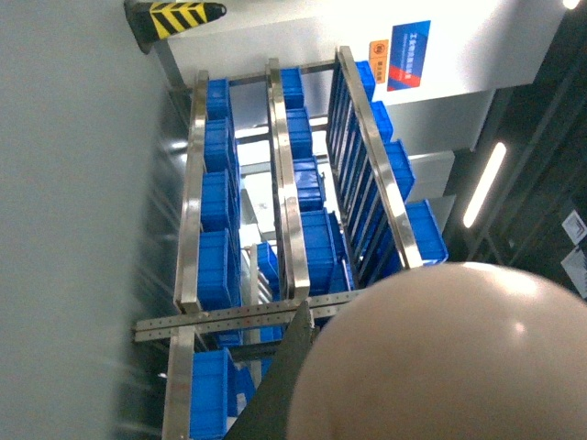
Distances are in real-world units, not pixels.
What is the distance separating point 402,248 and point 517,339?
5.837 feet

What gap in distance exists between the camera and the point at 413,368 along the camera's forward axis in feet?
0.22

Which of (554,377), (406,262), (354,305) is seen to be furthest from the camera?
(406,262)

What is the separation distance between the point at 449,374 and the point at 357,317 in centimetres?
2.2

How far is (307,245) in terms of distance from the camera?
6.208 ft

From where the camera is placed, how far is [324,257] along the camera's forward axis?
1.84 metres

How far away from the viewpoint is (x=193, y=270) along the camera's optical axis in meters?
1.85

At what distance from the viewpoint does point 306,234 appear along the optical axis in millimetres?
1932

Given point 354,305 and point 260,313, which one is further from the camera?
point 260,313

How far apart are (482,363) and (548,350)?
1.1 centimetres

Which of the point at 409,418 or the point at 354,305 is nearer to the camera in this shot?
the point at 409,418

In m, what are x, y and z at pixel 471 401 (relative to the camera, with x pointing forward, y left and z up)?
(0.062, -0.028, -0.029)

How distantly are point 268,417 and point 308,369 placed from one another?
13 mm

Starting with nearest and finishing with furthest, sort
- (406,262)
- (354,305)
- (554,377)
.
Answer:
(554,377) → (354,305) → (406,262)

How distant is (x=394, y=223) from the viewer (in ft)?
6.13

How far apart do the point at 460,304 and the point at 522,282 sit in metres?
0.01

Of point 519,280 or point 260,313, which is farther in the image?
point 260,313

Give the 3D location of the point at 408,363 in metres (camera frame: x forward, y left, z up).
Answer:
(0.068, -0.020, -0.025)

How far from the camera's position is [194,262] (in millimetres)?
1873

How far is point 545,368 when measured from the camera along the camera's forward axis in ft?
0.20

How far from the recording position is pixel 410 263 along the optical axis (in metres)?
1.72

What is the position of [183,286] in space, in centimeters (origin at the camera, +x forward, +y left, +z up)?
(180.2, 58.3, -28.7)
